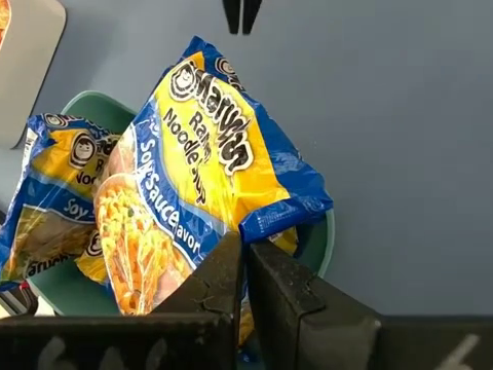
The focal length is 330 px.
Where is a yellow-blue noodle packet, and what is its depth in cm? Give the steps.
Location: (47, 231)
Endpoints: (34, 274), (81, 118)
Apparent size = √((81 - 34)² + (274 - 118)²) = 163 px
True size ≈ 10.4 cm
Distance from the camera = focal length · true size / apparent size = 330 · 10.4 / 163 = 21.1 cm
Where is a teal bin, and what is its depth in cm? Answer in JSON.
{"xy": [77, 297], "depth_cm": 23.5}
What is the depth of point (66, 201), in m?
0.196
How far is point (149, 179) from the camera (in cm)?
14.3
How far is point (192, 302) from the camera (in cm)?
6.2
